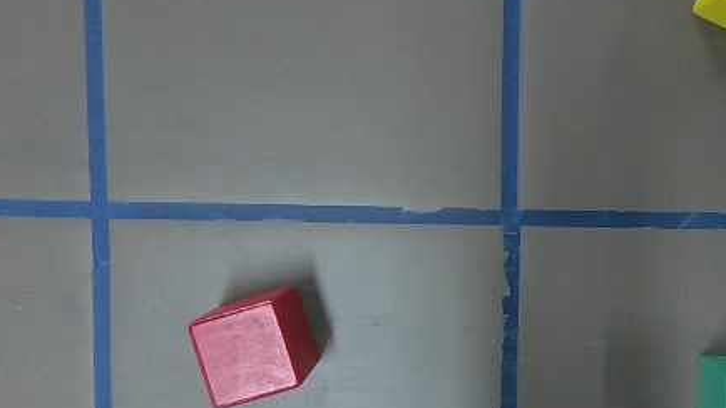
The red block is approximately 6.4 centimetres in width.
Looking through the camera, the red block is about 40.9 centimetres away.
